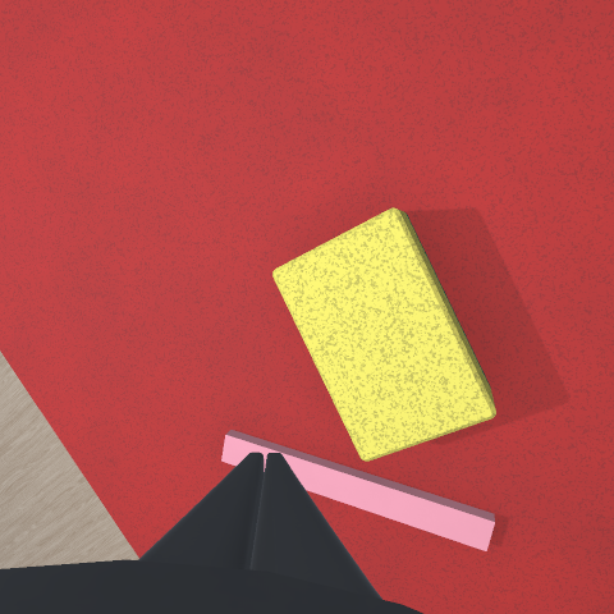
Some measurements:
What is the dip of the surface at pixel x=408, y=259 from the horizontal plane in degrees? Approx. 1°.
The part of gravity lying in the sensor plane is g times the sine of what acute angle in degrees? Approx. 19°.
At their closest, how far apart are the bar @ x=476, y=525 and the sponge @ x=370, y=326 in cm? Approx. 2.6 cm.
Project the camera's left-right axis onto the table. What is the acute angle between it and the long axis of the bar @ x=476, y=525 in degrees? Approx. 11°.
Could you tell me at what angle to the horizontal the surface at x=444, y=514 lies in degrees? Approx. 0°.
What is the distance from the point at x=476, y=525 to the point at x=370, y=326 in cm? Approx. 12.8 cm.
